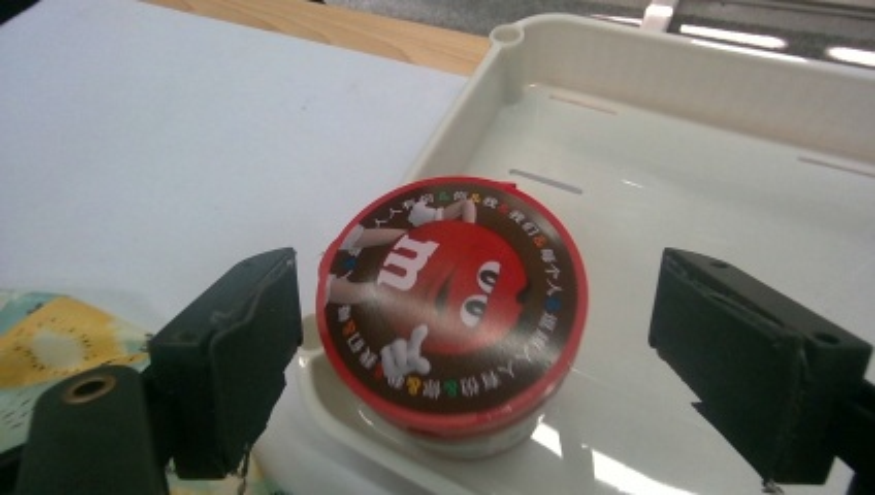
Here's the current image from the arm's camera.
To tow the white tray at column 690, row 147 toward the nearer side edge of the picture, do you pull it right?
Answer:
yes
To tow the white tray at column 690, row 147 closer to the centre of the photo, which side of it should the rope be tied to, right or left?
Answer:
left
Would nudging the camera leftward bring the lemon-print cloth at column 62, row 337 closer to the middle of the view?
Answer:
yes
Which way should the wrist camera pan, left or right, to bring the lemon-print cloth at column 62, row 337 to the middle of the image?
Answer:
left
